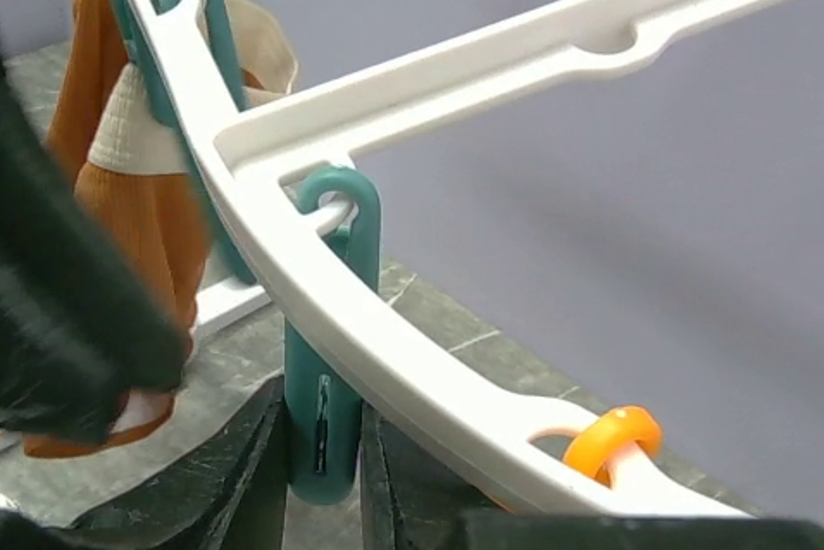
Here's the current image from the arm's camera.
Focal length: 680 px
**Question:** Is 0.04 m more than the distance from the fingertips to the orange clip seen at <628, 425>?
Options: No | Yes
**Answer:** No

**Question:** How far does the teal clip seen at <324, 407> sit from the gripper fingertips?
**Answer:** 0.026 m

